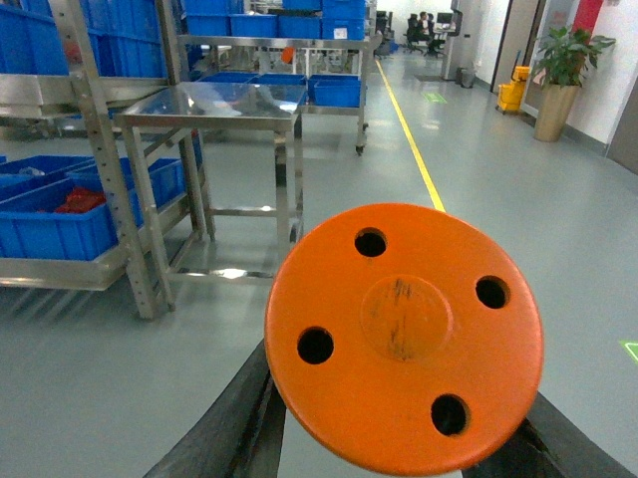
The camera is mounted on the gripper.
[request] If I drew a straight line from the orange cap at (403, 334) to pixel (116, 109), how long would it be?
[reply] About 1413 mm.
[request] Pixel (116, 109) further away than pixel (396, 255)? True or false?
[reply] True.
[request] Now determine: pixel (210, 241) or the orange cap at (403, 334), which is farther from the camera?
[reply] Pixel (210, 241).
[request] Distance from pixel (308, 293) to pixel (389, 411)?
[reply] About 23 mm.
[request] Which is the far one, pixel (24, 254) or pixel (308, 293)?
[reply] Pixel (24, 254).
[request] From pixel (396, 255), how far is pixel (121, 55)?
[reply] About 1637 mm.
